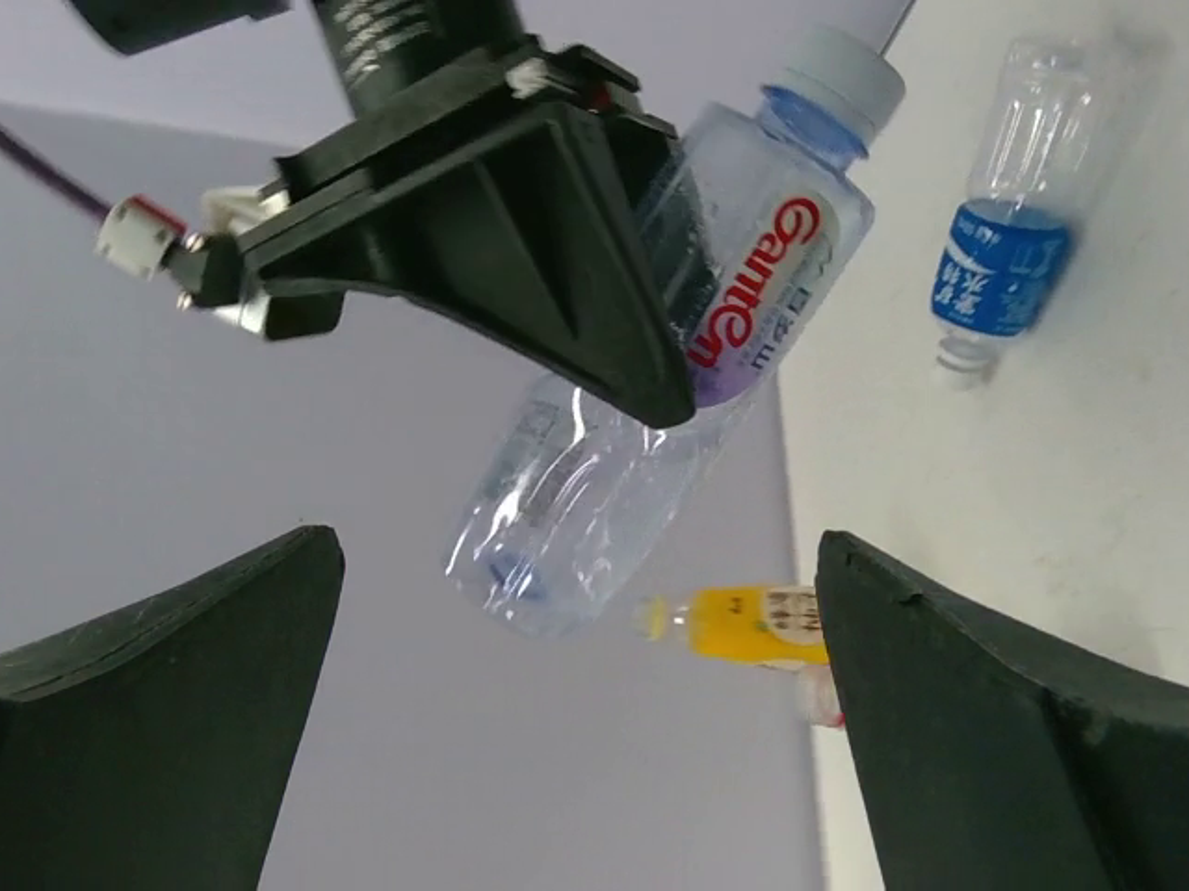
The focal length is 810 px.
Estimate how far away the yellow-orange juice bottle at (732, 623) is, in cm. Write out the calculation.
True size ≈ 4.8 cm
Edges: (732, 589), (732, 659)
Size in pixels = 659 − 589 = 70 px
Depth = focal length × true size ÷ size in pixels = 810 × 4.8 ÷ 70 = 55.5 cm
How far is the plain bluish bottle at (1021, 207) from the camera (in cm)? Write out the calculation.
True size ≈ 6.9 cm
Edges: (968, 190), (1079, 226)
Size in pixels = √((1079 − 968)² + (226 − 190)²) = 117 px
Depth = focal length × true size ÷ size in pixels = 810 × 6.9 ÷ 117 = 47.8 cm
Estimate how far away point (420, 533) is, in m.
0.771
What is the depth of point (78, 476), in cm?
71.9
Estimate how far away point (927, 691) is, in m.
0.098
